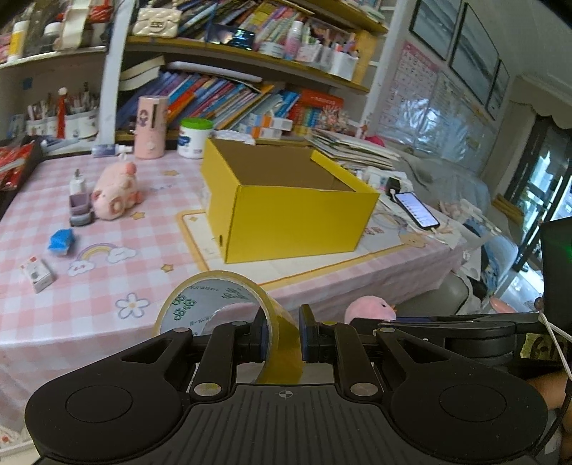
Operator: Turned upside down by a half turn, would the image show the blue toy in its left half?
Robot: no
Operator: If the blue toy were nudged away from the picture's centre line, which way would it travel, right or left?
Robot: left
